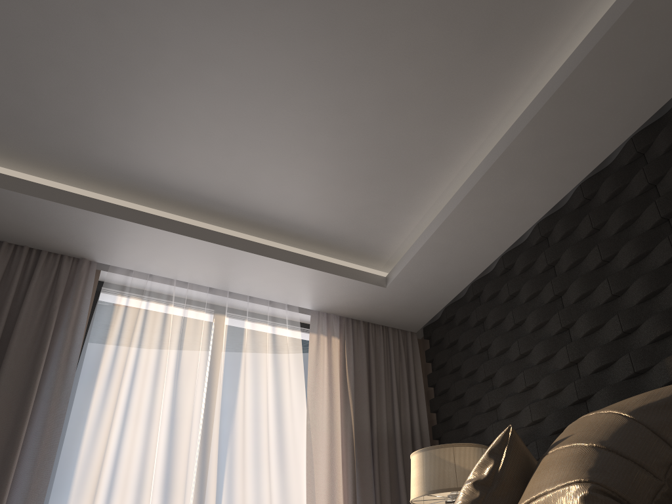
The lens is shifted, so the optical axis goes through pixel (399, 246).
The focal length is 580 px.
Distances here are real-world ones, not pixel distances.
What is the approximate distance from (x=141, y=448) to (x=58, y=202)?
4.74 ft

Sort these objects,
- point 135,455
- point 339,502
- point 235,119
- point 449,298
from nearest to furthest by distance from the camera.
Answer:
1. point 235,119
2. point 135,455
3. point 339,502
4. point 449,298

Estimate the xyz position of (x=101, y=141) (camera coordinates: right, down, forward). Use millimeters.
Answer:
(-1541, -542, 2986)

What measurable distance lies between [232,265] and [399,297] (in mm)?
1226

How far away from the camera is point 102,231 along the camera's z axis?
3350 mm

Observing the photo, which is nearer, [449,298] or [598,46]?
[598,46]

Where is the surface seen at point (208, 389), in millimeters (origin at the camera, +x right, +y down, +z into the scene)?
(-1214, 909, 3664)

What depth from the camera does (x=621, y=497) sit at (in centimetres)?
133

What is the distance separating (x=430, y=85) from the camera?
280 cm

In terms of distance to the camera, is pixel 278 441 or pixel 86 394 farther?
pixel 278 441

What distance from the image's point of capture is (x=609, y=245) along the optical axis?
2.94 metres

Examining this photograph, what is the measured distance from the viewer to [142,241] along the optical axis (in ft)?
11.3

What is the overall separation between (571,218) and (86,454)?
116 inches

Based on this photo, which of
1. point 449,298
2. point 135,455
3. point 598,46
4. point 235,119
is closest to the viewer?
point 598,46

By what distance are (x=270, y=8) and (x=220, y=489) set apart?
2.72 m

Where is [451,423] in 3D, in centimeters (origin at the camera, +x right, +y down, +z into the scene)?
(37, 126, 411)

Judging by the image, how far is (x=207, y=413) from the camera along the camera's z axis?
358cm

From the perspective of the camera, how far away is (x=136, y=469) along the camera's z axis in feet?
10.6

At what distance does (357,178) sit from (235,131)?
74 cm

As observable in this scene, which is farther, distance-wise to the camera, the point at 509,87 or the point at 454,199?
the point at 454,199

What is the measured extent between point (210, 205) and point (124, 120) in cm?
76

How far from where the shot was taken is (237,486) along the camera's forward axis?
346 centimetres

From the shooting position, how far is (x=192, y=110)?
2.84m
